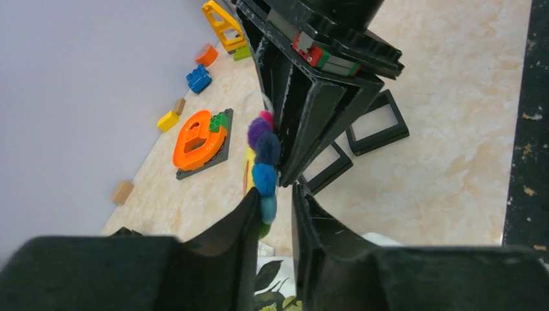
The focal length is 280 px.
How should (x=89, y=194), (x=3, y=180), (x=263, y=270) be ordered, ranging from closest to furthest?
(x=263, y=270), (x=3, y=180), (x=89, y=194)

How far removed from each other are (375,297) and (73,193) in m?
0.718

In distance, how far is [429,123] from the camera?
1.076 feet

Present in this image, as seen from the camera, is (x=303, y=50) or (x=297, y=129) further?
(x=297, y=129)

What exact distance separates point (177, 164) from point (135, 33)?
36.2 cm

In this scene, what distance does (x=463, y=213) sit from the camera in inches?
10.31

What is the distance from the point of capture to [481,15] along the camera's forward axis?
364mm

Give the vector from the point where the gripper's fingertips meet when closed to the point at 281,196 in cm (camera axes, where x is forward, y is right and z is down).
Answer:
(24.5, 0.4, 3.8)

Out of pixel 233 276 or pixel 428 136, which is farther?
pixel 428 136

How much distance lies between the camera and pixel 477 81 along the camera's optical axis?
0.321 metres

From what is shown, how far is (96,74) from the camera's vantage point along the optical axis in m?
0.608

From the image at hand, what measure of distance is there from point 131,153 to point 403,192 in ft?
2.042

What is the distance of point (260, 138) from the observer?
0.479 ft

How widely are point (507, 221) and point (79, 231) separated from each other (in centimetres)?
74.5

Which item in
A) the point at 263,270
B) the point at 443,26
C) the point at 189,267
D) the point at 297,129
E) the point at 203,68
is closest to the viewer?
the point at 189,267

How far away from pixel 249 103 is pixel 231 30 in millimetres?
227

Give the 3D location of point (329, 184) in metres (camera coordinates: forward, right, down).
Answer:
(0.362, 0.065, 0.037)

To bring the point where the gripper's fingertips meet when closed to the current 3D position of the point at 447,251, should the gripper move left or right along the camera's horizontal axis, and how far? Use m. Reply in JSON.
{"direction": "right", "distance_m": 0.021}

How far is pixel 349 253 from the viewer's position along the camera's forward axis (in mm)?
71

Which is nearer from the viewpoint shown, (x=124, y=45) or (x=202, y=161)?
(x=202, y=161)

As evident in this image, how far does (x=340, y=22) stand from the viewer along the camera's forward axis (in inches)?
5.59

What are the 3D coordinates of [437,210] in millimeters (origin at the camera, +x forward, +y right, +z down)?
(276, 157, 54)

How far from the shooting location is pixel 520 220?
24.5cm

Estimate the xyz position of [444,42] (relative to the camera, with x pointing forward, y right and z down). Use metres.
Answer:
(0.376, 0.224, -0.153)

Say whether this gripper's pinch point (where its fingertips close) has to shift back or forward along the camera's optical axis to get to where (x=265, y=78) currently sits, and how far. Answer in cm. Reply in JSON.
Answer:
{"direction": "forward", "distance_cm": 3.2}

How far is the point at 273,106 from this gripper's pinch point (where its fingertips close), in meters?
0.061

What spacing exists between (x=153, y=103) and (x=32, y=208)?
332 mm
